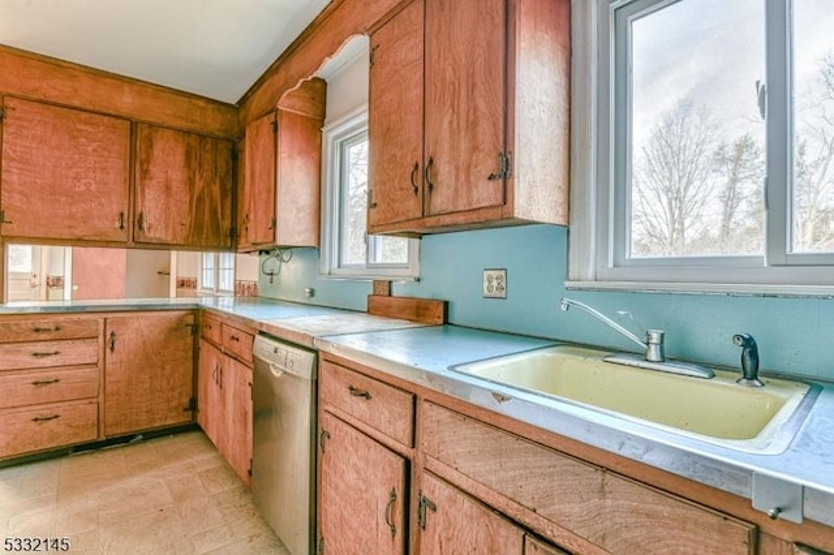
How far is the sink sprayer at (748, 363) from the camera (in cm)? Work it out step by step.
Endpoints: (744, 333), (750, 386)
Physical size ≈ 11.9 cm
Size in the image = sqrt((750 - 744)^2 + (386 - 333)^2) = 53 px
Focal length ≈ 430 px
Depth = focal length * physical size / size in the image = 430 * 11.9 / 53 = 96.5 cm
